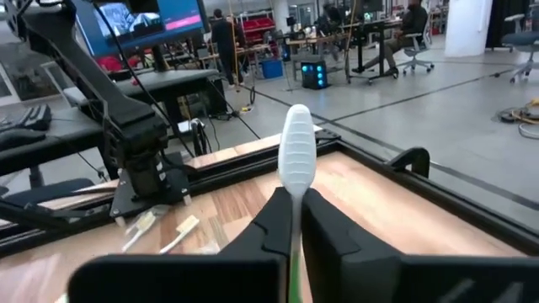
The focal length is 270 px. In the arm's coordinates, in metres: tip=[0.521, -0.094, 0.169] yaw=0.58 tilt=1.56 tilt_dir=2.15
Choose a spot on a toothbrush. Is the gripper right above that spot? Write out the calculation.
Toothbrush: at (298, 143)
Going straight down, the gripper lands at: (296, 198)
Gap right in the image ≈ 0.004 m
Gap up in the image ≈ 0.002 m
Image right, in the arm's axes = (cos(yaw), sin(yaw)) = (cos(0.58), sin(0.58)) = (0.836, 0.548)
Image up, in the arm's axes = (-sin(yaw), cos(yaw)) = (-0.548, 0.836)
Move = gap right × image right + gap up × image up = 0.004 × (0.836, 0.548) + 0.002 × (-0.548, 0.836) = (0.002, 0.004) m
Target = tip + move = (0.521, -0.094) + (0.002, 0.004) = (0.523, -0.090) m
Distance to move = √(0.002² + 0.004²) = 0.004 m
Lined up (within 0.02 m)? 0.004 < 0.02, so yes
